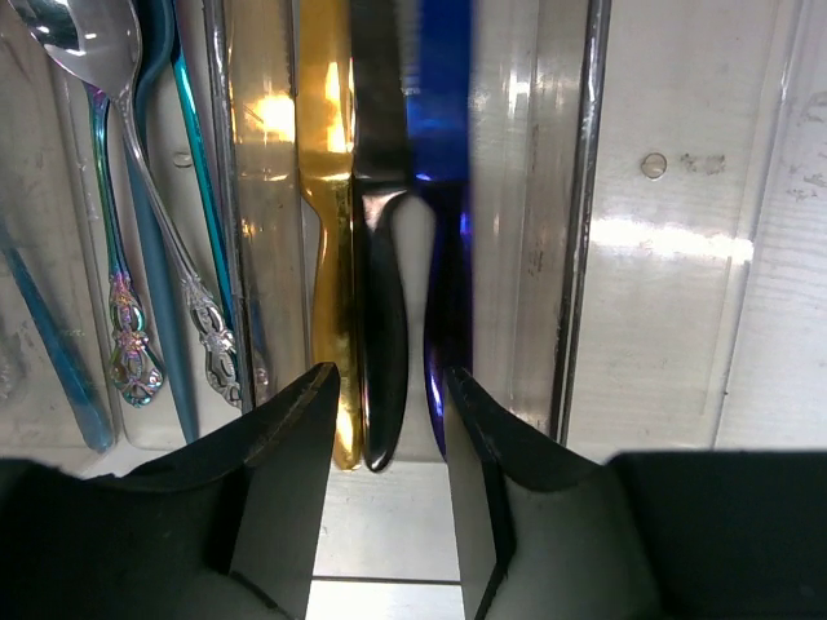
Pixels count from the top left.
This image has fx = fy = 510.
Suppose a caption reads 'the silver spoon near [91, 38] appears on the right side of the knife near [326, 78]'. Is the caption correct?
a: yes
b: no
b
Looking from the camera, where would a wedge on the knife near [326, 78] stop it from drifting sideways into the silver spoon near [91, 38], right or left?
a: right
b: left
b
